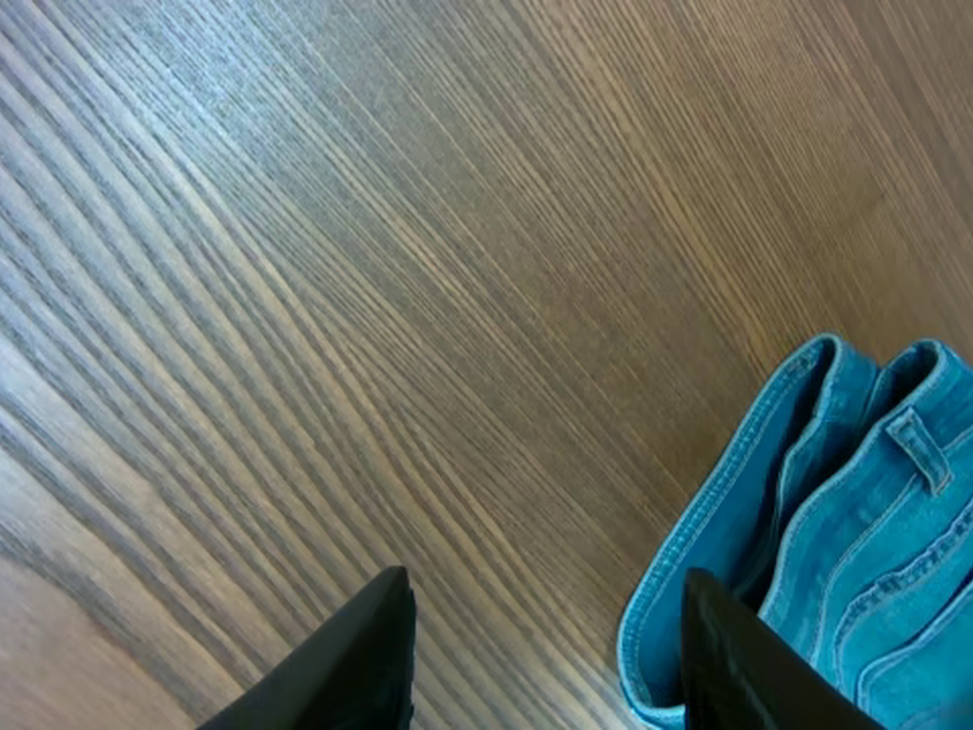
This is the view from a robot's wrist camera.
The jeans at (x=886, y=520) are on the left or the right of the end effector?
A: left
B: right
B
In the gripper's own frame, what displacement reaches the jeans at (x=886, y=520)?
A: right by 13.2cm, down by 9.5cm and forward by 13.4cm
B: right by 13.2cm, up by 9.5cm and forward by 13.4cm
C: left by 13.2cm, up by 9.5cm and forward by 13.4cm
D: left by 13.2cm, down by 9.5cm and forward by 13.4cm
A
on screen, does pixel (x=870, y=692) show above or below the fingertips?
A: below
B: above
A
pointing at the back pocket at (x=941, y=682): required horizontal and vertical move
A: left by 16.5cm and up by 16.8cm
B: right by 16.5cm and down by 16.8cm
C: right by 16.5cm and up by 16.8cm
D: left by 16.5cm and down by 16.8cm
B
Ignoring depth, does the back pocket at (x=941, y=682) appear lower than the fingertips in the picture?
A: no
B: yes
B
